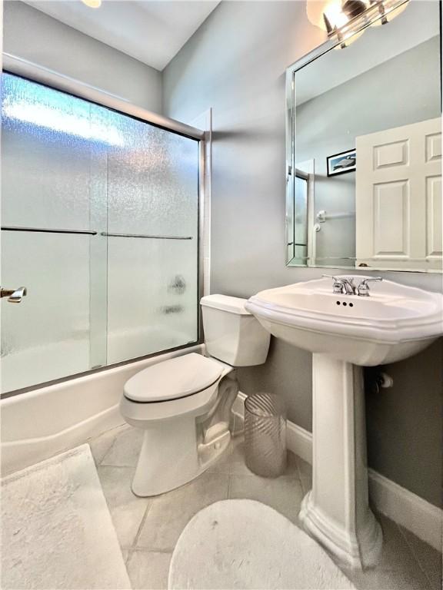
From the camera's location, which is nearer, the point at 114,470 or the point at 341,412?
the point at 341,412

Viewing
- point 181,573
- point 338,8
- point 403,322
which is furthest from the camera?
point 338,8

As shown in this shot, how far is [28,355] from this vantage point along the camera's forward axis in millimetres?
1487

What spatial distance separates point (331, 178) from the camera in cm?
114

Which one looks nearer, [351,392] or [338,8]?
[351,392]

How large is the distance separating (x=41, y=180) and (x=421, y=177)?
74.1 inches

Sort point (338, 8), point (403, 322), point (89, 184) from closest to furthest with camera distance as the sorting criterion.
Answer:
point (403, 322)
point (338, 8)
point (89, 184)

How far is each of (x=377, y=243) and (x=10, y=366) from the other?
1878mm

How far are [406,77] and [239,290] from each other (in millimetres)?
1115

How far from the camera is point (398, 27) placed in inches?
36.6

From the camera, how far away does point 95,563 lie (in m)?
0.81

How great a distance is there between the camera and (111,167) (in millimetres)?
1624

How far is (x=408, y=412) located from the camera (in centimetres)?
93

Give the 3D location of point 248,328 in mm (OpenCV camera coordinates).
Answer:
(136, 167, 1291)

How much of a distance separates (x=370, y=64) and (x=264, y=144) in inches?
20.8

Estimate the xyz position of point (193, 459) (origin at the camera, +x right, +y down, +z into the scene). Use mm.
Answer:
(-124, 730, 1145)

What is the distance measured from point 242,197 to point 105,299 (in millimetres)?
1066

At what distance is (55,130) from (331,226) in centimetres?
159

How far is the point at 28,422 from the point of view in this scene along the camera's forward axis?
1.22 metres

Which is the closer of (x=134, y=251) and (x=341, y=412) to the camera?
(x=341, y=412)

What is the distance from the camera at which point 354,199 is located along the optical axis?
3.46 feet

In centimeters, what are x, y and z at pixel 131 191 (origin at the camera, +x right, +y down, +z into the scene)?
(-59, -68, 170)

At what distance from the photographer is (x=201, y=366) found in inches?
50.2
